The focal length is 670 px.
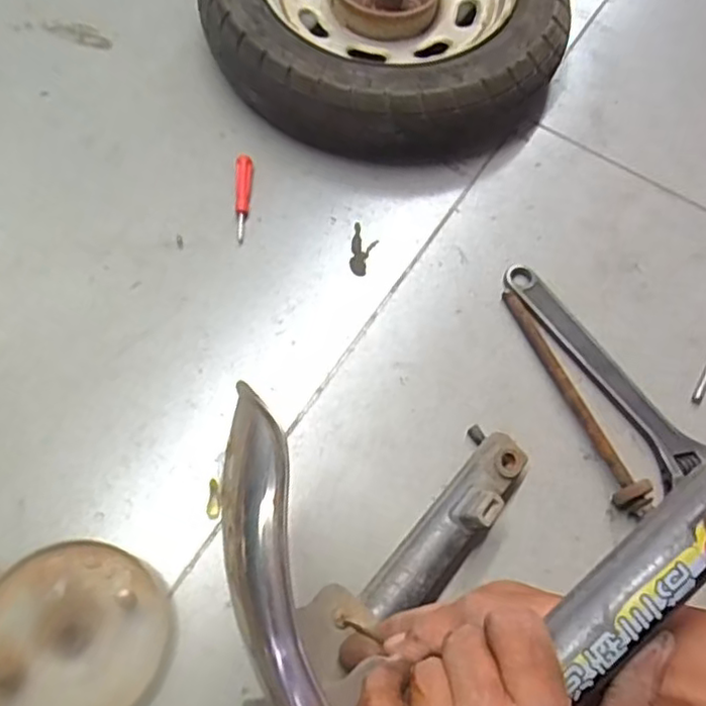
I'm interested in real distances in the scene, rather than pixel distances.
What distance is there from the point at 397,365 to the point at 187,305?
202 mm

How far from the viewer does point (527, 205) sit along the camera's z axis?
68.2 centimetres

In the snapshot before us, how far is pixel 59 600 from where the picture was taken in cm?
48.3

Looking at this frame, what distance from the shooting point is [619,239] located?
66.7 centimetres

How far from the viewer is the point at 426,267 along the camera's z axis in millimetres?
650

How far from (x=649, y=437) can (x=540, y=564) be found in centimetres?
14.8

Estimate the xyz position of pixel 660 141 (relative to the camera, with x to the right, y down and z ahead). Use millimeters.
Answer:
(333, -229, 721)

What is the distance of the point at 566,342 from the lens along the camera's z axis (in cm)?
60.6

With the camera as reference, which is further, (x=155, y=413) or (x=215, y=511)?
(x=155, y=413)

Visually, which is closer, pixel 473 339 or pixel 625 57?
pixel 473 339

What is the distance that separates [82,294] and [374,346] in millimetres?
276

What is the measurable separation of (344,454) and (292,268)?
0.191 meters

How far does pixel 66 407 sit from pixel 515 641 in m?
0.442

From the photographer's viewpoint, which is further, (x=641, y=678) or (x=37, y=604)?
(x=37, y=604)

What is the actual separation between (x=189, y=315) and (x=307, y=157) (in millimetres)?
224

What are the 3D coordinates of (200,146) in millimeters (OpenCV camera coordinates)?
(-159, -215, 706)

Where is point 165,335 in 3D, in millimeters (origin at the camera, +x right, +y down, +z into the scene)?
(-169, -15, 608)

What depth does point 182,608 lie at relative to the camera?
0.510 m

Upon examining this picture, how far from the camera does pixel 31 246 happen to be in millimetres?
645

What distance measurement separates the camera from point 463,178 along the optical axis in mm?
705

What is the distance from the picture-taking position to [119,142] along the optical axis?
713 mm

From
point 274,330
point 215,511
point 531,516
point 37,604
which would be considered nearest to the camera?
point 215,511

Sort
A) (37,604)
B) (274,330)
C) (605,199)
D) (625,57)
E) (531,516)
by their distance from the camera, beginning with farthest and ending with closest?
1. (625,57)
2. (605,199)
3. (274,330)
4. (531,516)
5. (37,604)
